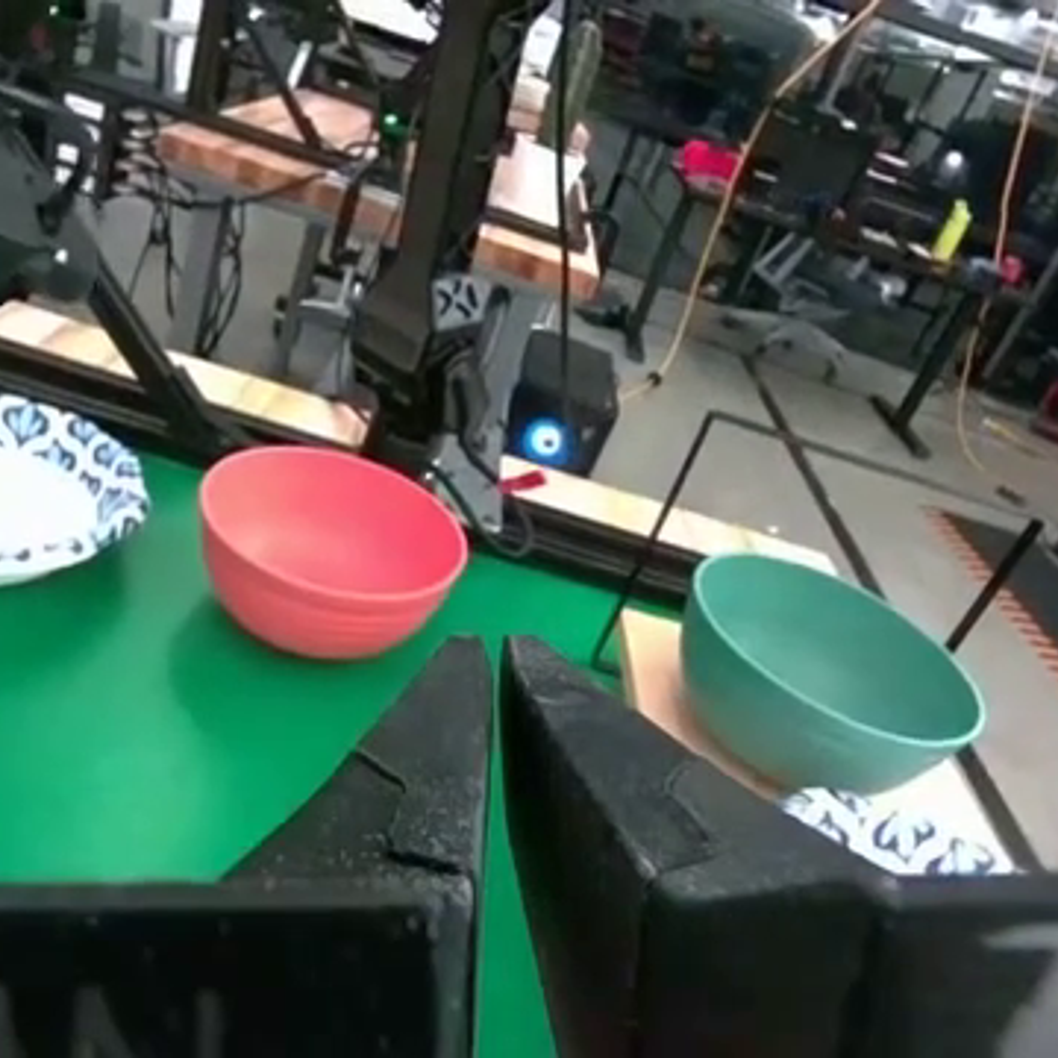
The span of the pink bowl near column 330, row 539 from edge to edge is 145 mm.
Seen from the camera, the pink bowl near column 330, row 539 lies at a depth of 586 mm.
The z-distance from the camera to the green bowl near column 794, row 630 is 533 mm.
